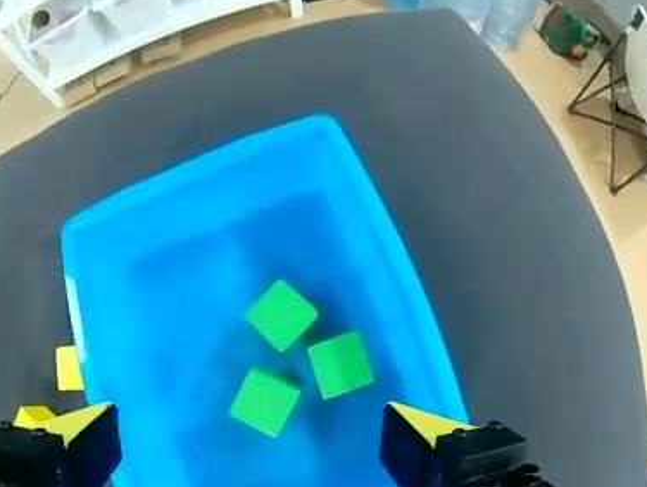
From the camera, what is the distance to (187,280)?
0.757 ft

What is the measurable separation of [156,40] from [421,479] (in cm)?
169.5

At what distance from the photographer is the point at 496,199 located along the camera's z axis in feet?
0.84

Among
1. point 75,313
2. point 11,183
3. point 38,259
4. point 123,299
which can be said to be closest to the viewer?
point 75,313

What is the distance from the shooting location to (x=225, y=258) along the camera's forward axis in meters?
0.24

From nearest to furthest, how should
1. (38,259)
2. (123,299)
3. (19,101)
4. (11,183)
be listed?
(123,299)
(38,259)
(11,183)
(19,101)

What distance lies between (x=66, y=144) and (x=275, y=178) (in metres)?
0.24

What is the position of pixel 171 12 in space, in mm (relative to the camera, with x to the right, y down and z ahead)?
(-544, -934, 1141)

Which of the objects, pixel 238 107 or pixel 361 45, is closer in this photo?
pixel 238 107

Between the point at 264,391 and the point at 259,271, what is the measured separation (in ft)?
0.27

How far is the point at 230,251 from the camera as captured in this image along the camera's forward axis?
0.779 feet

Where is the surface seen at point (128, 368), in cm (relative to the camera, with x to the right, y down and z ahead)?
(-11.5, 7.4, 18.6)

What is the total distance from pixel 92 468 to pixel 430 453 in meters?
0.09

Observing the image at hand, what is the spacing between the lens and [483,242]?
24.4 centimetres

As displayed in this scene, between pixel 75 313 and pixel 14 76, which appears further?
pixel 14 76

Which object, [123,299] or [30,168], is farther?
[30,168]

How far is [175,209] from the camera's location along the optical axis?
20.0 cm

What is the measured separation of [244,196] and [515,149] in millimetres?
223

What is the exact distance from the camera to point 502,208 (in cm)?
25.3

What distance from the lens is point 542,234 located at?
24.6 centimetres

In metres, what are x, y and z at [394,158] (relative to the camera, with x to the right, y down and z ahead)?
(0.054, -0.064, 0.267)

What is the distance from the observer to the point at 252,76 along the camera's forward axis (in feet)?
0.98

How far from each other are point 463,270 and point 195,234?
0.18 meters
